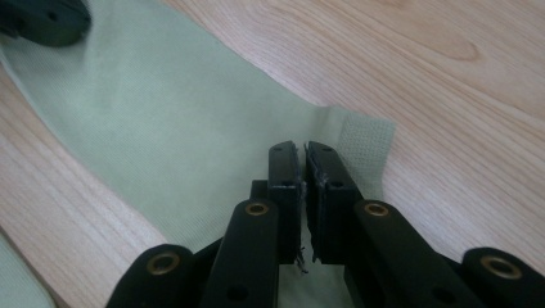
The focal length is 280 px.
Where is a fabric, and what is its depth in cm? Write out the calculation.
Position in the image: (171, 117)
Opposite edges: (142, 212), (227, 49)
Apparent size = √((227 - 142)² + (212 - 49)²) = 184 px
Real size ≈ 7.9 cm
Depth = focal length × real size / apparent size = 280 × 7.9 / 184 = 12.0 cm
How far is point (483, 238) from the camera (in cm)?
11.0
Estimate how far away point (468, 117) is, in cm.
12.2
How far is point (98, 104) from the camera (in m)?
0.11
